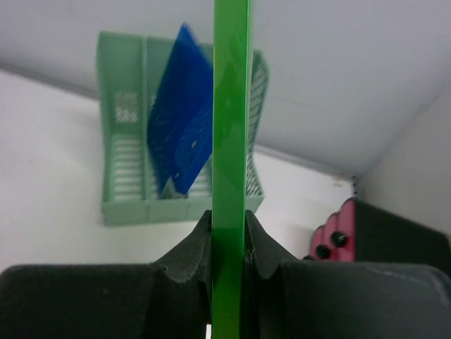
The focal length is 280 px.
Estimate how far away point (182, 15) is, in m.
0.620
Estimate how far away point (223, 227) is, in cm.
10.4
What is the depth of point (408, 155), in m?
0.709
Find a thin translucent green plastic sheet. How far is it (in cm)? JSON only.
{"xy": [232, 13], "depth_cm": 9.3}
